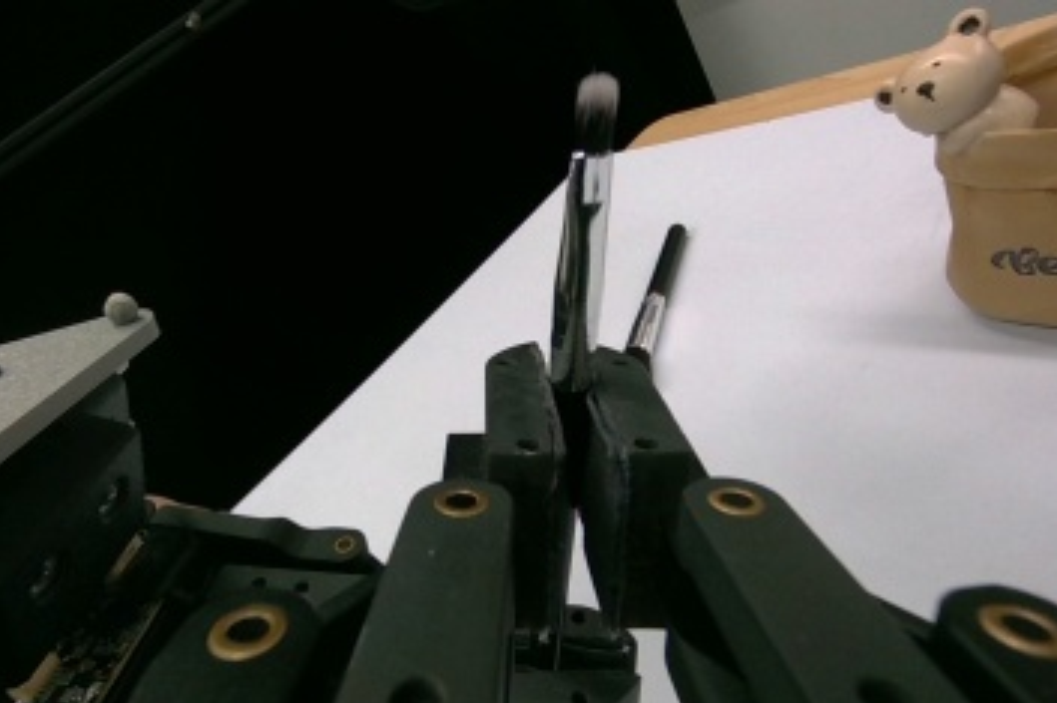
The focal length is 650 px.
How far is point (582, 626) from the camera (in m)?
0.122
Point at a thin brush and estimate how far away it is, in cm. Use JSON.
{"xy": [579, 270], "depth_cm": 9.1}
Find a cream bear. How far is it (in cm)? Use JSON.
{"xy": [950, 97], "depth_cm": 18.5}
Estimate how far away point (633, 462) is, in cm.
7.7
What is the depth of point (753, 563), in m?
0.061
